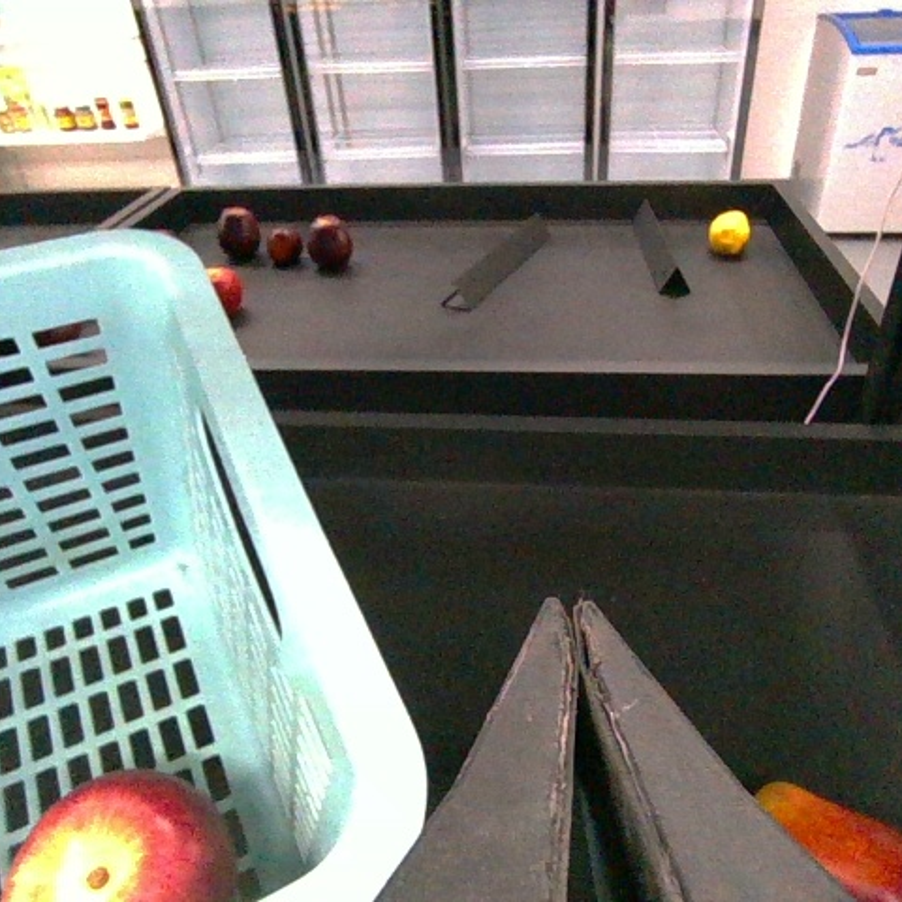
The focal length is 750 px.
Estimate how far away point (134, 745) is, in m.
0.36
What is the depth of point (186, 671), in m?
0.39
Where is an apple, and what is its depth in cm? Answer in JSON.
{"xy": [134, 835], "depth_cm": 26.6}
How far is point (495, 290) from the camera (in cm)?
119.1
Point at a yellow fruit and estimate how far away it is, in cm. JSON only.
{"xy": [730, 226], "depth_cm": 126.4}
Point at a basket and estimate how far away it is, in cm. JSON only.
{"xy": [128, 600], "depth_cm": 41.4}
